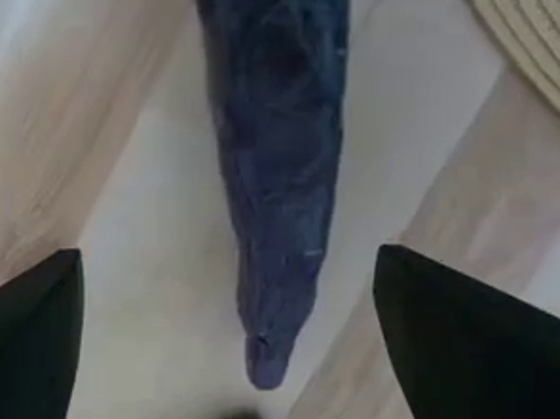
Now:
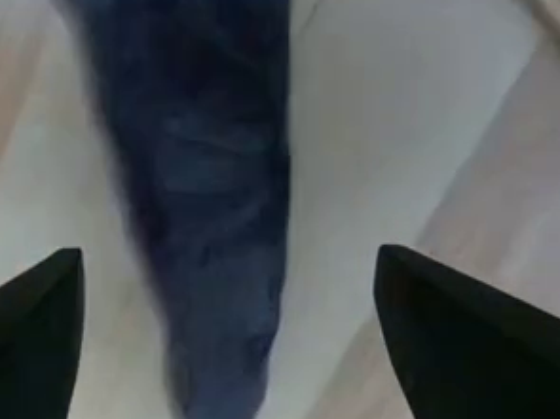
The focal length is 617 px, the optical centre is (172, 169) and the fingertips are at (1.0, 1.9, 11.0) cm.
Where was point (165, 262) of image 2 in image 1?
[245, 206]
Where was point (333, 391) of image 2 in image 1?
[357, 315]
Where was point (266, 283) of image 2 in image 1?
[318, 221]
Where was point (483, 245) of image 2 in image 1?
[463, 219]
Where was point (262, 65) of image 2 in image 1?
[320, 75]
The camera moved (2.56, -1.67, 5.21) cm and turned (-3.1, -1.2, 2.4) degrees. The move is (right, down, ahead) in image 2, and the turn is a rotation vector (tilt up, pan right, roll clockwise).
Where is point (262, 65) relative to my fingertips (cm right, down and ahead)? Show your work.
In image 1: (320, 75)
Lens distortion: small
Without the rotation = (320, 75) rotated by (3.1, 1.2, -2.4) degrees = (330, 33)
Parallax in x = 330 - 262 = 68 px
Pixels from centre = 330 - 172 = 158 px
Depth = (focal length * move right - pixels from centre * move ahead) / parallax = (617 * 2.56 - 158 * 5.21) / 68 = (1579.52 - 823.18) / 68 = 756.34 / 68 = 11.1 cm
Right of the camera = (x - centre x) * depth / focal length = (262 - 172) * 11.1 / 617 = 1.6 cm
Down from the camera = (y - centre y) * depth / focal length = (65 - 169) * 11.1 / 617 = -1.9 cm
From the fingertips = (right, down, depth) - fingertips = (1.6, -1.9, 11.1) - (1.0, 1.9, 11.0) = (0.6, -3.8, 0.1) cm
Between the fingers? no
